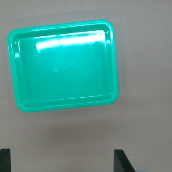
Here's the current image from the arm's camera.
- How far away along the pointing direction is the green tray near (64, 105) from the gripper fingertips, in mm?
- 395 mm
